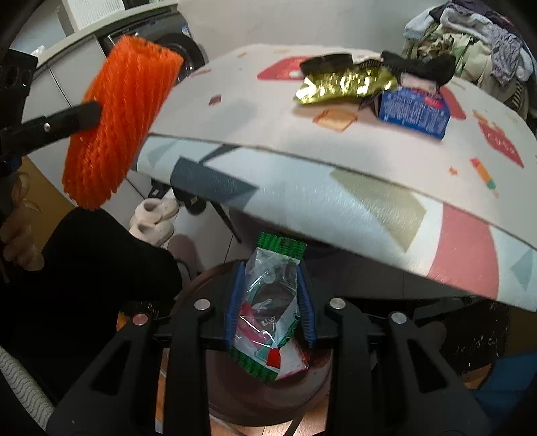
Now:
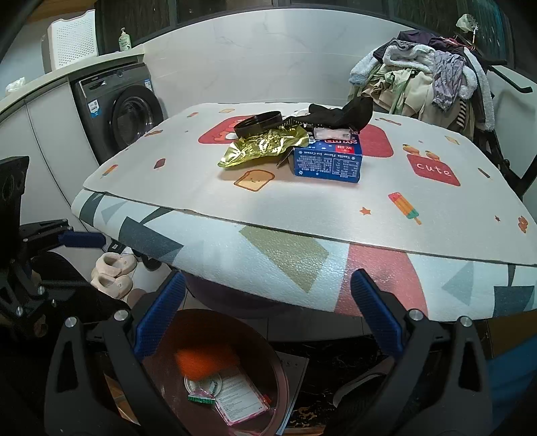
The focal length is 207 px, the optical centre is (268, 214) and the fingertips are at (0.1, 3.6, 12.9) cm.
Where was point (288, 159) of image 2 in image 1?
[374, 102]
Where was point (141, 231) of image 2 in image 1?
[200, 172]
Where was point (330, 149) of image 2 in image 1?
[419, 98]
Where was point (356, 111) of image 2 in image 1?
[447, 64]
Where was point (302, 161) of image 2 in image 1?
[390, 106]
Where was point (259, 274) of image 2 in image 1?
[355, 225]
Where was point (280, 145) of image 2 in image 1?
[365, 86]
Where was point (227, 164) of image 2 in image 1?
[304, 100]
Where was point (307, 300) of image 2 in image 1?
[404, 260]
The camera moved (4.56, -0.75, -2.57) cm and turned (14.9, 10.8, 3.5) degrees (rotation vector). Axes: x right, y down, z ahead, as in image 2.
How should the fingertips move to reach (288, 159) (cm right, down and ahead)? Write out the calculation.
Match in image 1: (374, 102)
Lens distortion: too large to triangulate
Depth ≈ 27.5 cm
Right of the camera ≈ 2.7 cm
Down from the camera ≈ -7.6 cm
From the fingertips = (right, down, depth) − fingertips = (2.7, -7.6, 27.5) − (0.1, 3.6, 12.9) = (2.6, -11.2, 14.6) cm
Between the fingers? no
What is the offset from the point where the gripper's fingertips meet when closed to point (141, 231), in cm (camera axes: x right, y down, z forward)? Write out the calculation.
Match in image 1: (200, 172)
Lens distortion: too large to triangulate
Depth ≈ 21.7 cm
Right of the camera ≈ -15.5 cm
Down from the camera ≈ 2.0 cm
From the fingertips = (right, down, depth) − fingertips = (-15.5, 2.0, 21.7) − (0.1, 3.6, 12.9) = (-15.6, -1.6, 8.8) cm
Between the fingers? no
